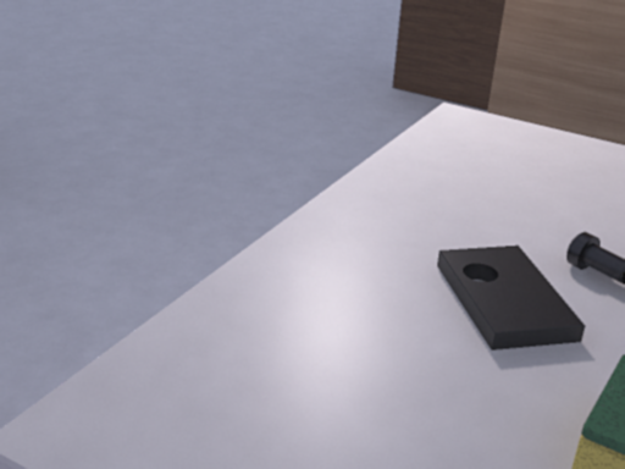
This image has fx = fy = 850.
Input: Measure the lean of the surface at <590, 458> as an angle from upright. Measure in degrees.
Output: 0
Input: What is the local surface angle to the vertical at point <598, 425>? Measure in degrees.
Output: 89
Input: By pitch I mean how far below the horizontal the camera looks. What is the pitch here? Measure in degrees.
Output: 29
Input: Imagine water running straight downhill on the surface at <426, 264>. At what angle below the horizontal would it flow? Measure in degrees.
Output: 0
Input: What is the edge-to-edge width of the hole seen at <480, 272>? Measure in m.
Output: 0.023
